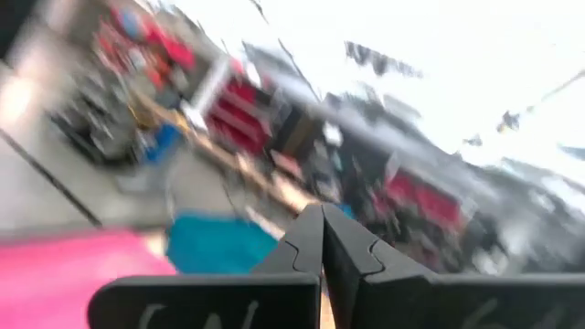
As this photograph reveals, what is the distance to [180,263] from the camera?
1.610 ft

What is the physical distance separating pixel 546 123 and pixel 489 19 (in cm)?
171.4

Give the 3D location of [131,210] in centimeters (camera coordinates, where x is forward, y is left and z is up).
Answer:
(252.1, 140.5, -37.5)

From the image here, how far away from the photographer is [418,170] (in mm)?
4058

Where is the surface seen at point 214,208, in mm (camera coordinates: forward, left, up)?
(3590, 978, -508)

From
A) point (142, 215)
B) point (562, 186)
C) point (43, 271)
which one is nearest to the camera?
point (43, 271)

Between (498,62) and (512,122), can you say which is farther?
(512,122)

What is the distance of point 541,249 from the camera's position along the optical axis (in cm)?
373.8

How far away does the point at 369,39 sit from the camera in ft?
13.18

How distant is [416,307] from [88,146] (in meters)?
3.60

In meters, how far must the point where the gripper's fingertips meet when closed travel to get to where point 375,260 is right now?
0.05

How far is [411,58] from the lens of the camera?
386.5 centimetres

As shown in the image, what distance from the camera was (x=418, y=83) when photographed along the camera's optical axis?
3987mm

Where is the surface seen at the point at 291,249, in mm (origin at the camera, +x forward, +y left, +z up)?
(69, 1, -19)

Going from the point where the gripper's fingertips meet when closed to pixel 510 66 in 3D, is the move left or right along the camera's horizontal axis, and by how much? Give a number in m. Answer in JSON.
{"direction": "right", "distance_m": 2.315}

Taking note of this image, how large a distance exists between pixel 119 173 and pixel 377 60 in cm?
350.1

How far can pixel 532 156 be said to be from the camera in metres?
3.74

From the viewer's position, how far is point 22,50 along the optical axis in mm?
4106

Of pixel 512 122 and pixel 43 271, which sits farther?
pixel 512 122

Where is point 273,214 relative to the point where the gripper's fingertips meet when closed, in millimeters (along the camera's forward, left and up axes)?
(2669, 209, -424)

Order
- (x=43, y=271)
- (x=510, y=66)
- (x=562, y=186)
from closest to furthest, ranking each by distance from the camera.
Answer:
(x=43, y=271) < (x=510, y=66) < (x=562, y=186)

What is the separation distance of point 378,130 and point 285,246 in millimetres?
4283

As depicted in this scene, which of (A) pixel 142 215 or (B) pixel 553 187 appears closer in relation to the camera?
(A) pixel 142 215

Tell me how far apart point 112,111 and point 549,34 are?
4216 mm

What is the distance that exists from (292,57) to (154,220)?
2910 mm

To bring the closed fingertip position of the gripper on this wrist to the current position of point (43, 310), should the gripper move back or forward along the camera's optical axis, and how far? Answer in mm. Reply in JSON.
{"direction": "forward", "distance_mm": 187}

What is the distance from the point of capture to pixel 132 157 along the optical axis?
3283 mm
